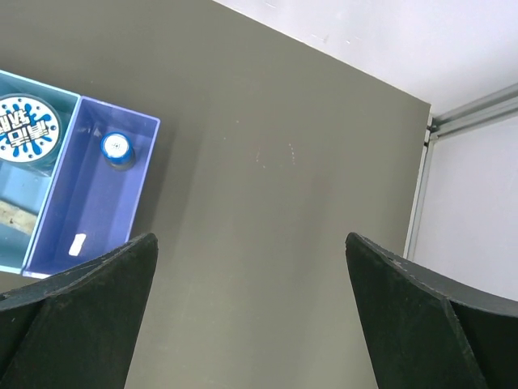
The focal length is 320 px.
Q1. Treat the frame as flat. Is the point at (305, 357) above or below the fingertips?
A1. below

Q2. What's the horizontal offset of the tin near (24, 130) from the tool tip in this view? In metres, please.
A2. left by 0.202 m

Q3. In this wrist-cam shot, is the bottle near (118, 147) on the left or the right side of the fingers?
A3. left

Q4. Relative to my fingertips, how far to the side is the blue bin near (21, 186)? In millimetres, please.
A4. left by 247 mm

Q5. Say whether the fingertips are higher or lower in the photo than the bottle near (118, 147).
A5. lower

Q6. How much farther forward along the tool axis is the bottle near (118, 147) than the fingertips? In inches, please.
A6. 6.0 in

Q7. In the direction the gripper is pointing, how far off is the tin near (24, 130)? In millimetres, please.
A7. 143 mm

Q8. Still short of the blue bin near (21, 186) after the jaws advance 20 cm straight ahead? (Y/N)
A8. N

